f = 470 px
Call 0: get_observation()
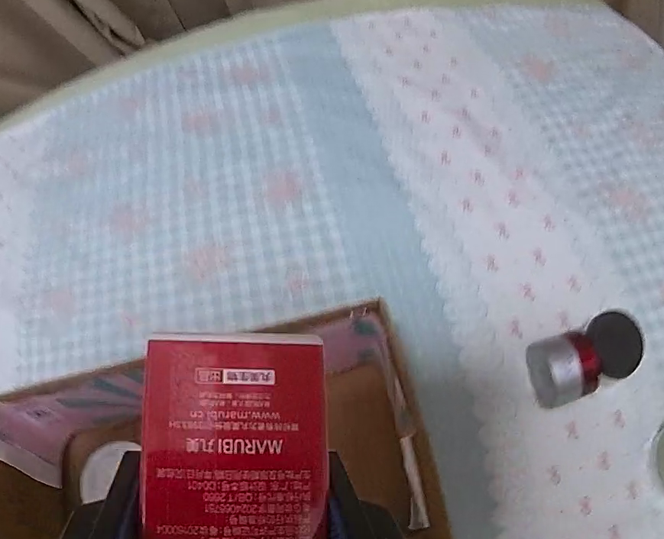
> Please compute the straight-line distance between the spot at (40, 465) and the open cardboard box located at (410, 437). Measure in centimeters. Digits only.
29.7
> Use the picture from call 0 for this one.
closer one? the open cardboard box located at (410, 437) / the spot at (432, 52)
open cardboard box located at (410, 437)
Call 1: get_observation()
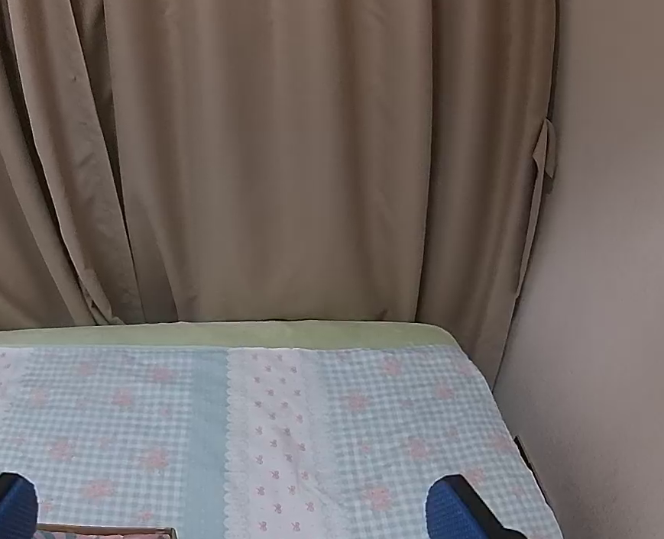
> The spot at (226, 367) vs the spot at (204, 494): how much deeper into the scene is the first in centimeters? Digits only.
23.5
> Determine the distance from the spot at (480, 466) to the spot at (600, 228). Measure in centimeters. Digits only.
49.1
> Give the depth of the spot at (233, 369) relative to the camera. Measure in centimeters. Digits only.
84.5
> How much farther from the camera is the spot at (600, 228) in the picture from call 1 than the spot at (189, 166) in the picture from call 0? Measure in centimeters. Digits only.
29.8
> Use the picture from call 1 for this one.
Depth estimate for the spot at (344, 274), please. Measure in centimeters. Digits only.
100.6
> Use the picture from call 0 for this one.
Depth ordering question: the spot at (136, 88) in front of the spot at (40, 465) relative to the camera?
no
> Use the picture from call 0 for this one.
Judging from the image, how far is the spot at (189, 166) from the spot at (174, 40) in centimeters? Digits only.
29.3
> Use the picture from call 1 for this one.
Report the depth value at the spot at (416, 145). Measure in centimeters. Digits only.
89.2
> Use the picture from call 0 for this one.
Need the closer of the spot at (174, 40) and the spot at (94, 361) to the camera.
spot at (94, 361)
